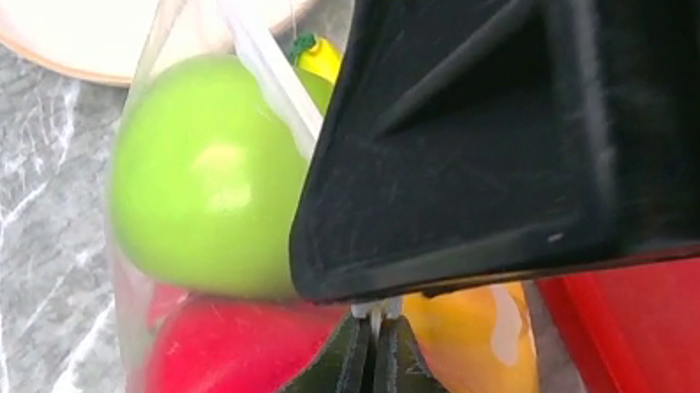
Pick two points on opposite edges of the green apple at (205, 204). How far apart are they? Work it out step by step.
True size: about 6.6 cm
Opposite edges: (197, 289), (220, 54)
Apparent size = sqrt((220 - 197)^2 + (289 - 54)^2) = 236 px
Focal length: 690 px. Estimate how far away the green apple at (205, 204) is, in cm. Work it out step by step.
Distance from the camera = focal length * true size / apparent size = 690 * 6.6 / 236 = 19.3 cm
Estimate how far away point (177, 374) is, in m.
0.19
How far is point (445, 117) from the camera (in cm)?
9.1
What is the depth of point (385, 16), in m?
0.10
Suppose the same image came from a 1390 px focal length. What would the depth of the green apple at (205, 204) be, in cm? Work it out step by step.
Distance from the camera = focal length * true size / apparent size = 1390 * 6.6 / 236 = 38.9 cm
